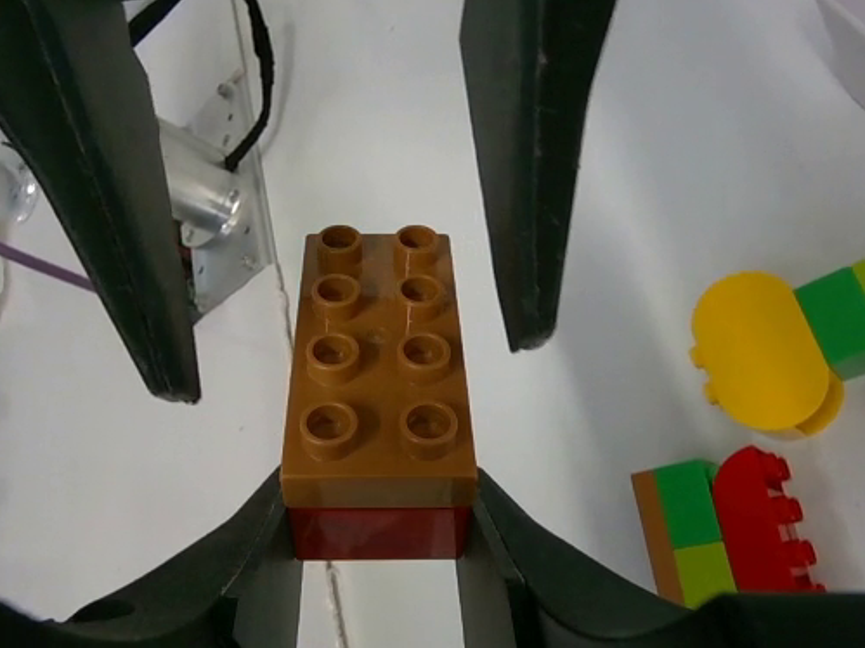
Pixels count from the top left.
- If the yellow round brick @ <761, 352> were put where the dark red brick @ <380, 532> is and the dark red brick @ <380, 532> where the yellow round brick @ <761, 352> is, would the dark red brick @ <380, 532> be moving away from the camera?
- Yes
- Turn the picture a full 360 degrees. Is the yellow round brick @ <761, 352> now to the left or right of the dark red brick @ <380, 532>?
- Right
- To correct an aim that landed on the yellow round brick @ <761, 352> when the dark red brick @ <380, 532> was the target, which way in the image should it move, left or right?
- Left
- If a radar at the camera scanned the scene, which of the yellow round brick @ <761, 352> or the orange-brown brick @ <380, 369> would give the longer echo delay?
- The yellow round brick
